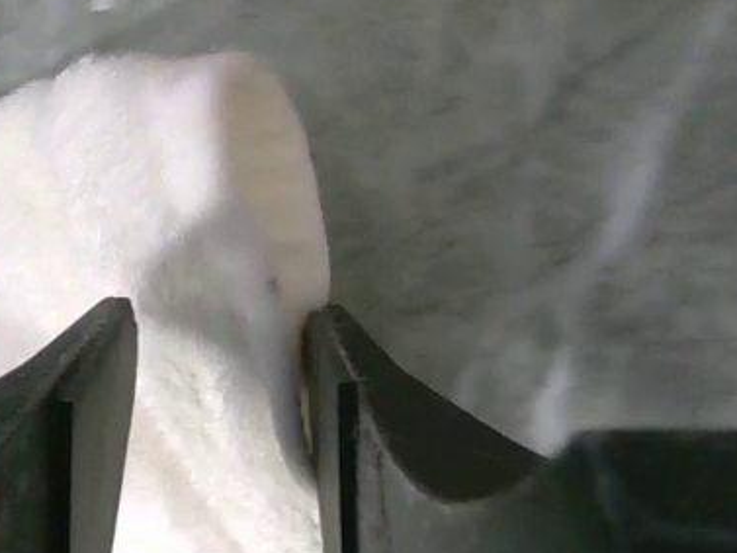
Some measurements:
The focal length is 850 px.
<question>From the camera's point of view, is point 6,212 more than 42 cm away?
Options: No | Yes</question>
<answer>No</answer>
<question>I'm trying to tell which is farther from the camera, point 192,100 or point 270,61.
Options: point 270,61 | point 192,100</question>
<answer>point 270,61</answer>
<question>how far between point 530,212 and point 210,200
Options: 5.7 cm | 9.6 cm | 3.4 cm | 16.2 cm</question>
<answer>5.7 cm</answer>
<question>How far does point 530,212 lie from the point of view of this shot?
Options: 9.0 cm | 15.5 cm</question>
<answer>15.5 cm</answer>
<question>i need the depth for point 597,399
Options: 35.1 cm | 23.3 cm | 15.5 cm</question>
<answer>15.5 cm</answer>
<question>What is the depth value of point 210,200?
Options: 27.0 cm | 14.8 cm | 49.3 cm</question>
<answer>14.8 cm</answer>
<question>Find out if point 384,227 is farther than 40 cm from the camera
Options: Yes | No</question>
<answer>No</answer>
